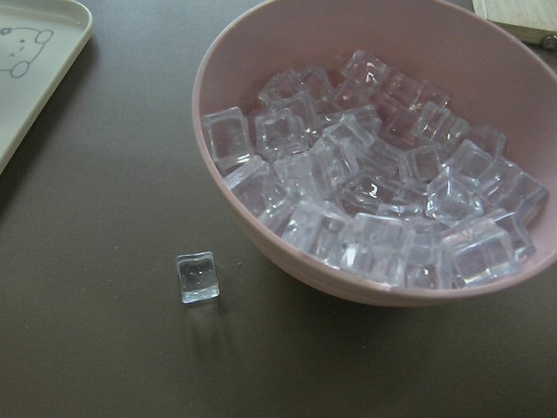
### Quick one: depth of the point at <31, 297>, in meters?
Somewhere near 0.233 meters.

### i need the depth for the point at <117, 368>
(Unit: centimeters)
The camera is 21.8 centimeters from the point at <117, 368>.

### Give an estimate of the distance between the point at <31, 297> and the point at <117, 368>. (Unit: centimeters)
That's roughly 6.7 centimeters.

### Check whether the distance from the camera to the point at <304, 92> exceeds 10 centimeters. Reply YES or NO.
YES

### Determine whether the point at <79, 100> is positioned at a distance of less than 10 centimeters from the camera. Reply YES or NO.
NO

